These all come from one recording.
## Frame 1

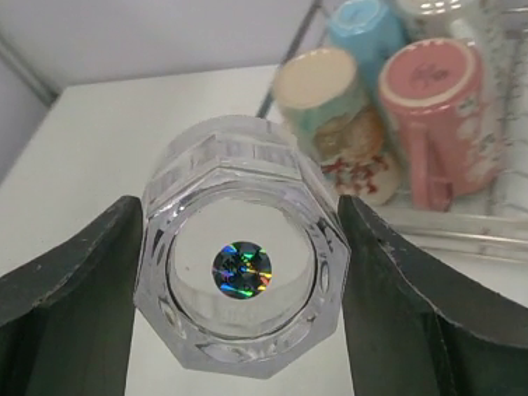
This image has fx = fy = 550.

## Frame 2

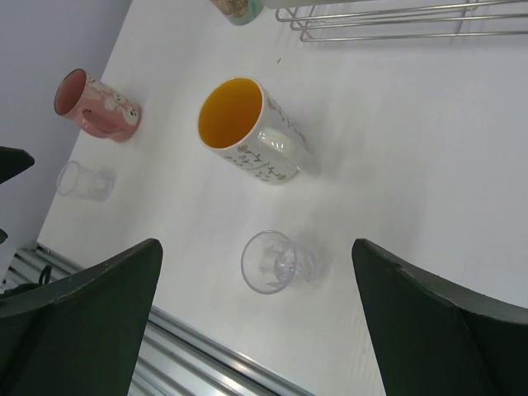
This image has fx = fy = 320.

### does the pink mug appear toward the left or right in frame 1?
right

